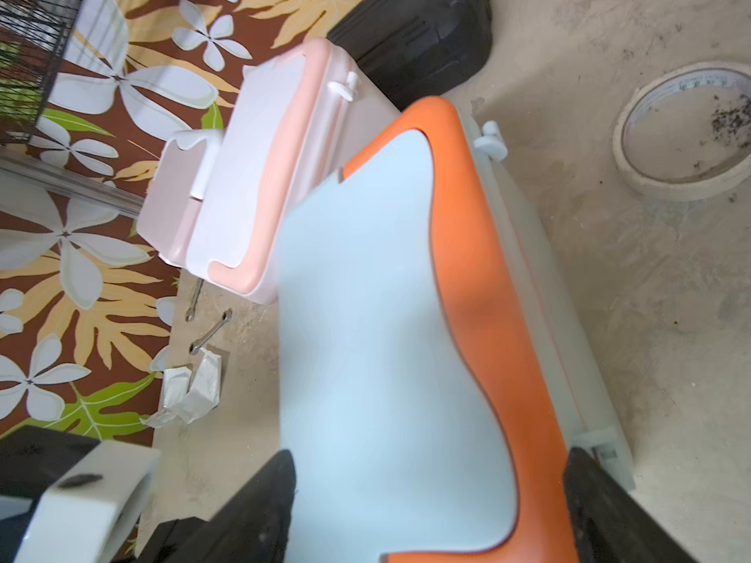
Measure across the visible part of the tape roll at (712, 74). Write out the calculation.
Real size ≈ 9.3 cm
Opposite edges: (673, 71), (723, 191)
Apparent size = √((723 − 673)² + (191 − 71)²) = 130 px
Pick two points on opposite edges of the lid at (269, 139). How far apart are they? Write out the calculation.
Real size ≈ 21.1 cm
Opposite edges: (211, 281), (310, 40)
Apparent size = √((310 − 211)² + (281 − 40)²) = 261 px
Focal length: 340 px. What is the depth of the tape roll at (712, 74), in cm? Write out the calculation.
Depth = focal length × real size ÷ apparent size = 340 × 9.3 ÷ 130 = 24.3 cm
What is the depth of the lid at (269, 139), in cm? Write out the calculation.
Depth = focal length × real size ÷ apparent size = 340 × 21.1 ÷ 261 = 27.5 cm
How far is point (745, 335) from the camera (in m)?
0.200
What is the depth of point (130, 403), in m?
0.695
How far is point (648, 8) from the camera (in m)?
0.281
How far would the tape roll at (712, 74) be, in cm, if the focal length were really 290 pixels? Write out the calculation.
Depth = focal length × real size ÷ apparent size = 290 × 9.3 ÷ 130 = 20.7 cm
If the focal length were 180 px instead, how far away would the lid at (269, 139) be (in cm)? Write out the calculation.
Depth = focal length × real size ÷ apparent size = 180 × 21.1 ÷ 261 = 14.6 cm
